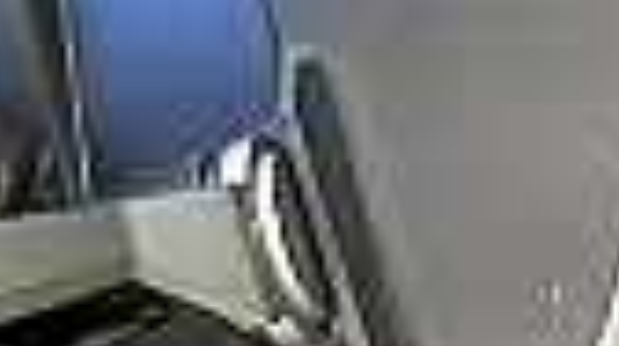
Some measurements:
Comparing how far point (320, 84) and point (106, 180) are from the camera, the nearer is point (320, 84).
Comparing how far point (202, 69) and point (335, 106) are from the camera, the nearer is point (335, 106).
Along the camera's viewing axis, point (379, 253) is 16 inches out.
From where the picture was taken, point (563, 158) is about 15 inches away.
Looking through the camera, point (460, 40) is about 16 inches away.
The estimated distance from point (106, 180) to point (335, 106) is 8 inches.
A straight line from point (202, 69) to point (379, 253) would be 7 inches long.
